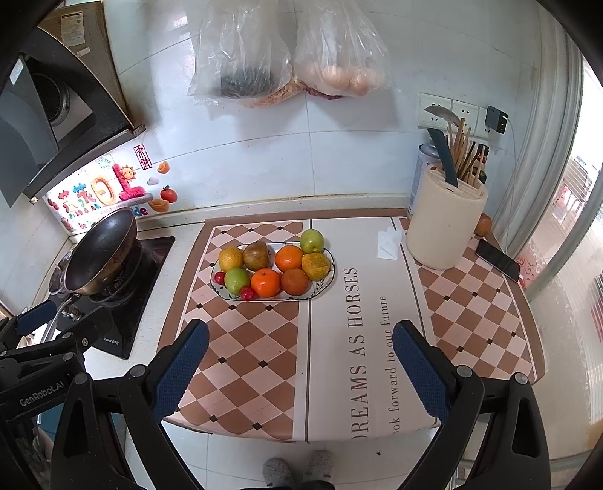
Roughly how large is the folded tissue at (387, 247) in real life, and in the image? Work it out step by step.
True size ≈ 7.7 cm
Edge pixels: (386, 259), (390, 226)
Size in pixels = √((390 − 386)² + (259 − 226)²) = 33 px
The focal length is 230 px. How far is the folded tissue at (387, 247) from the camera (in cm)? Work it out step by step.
Depth = focal length × true size / size in pixels = 230 × 7.7 / 33 = 53.7 cm
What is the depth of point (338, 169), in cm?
56.1
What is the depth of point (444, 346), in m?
0.36
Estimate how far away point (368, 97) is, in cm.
40.7
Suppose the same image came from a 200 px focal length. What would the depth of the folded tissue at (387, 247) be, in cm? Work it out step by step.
Depth = focal length × true size / size in pixels = 200 × 7.7 / 33 = 46.7 cm
